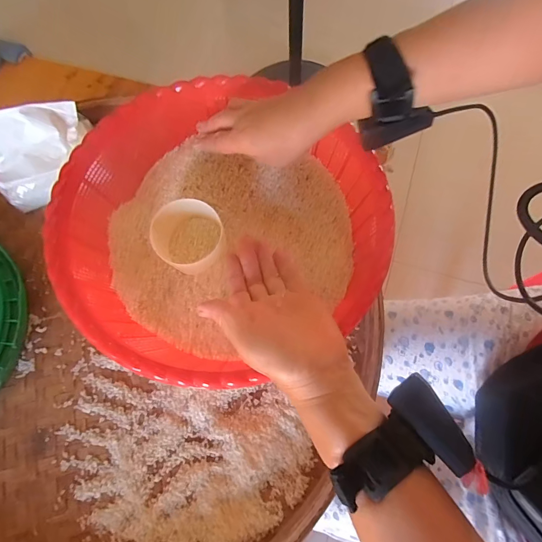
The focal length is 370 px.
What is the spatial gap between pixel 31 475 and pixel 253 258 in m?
0.354

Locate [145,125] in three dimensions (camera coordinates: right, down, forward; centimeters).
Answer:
(-15.1, -17.7, 46.3)

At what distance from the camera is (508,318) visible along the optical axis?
0.420m

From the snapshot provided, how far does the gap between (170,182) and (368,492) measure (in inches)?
15.58

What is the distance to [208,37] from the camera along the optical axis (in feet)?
5.378

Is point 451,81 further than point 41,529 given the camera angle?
No

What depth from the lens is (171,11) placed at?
1.502m

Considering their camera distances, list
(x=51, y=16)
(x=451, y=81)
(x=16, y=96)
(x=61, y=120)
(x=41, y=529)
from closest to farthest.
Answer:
(x=451, y=81) → (x=41, y=529) → (x=61, y=120) → (x=16, y=96) → (x=51, y=16)

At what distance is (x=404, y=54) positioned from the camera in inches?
11.66

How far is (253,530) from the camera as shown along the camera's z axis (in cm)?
37.5

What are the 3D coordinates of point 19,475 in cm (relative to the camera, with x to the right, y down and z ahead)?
(-28.4, 23.2, 42.0)

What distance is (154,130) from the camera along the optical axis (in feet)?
1.554

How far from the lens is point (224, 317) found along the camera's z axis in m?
0.298

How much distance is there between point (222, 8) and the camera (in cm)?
152.4

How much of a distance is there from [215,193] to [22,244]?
286mm

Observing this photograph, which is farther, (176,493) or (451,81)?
(176,493)

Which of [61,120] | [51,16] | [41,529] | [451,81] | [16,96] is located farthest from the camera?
[51,16]

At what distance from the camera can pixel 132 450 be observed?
1.369 ft

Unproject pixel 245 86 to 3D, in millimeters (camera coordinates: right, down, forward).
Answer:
(-29, -222, 452)

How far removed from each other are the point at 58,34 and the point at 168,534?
70.43 inches

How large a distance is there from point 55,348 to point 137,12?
1.526m

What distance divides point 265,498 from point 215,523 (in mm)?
57

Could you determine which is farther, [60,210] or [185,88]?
[185,88]
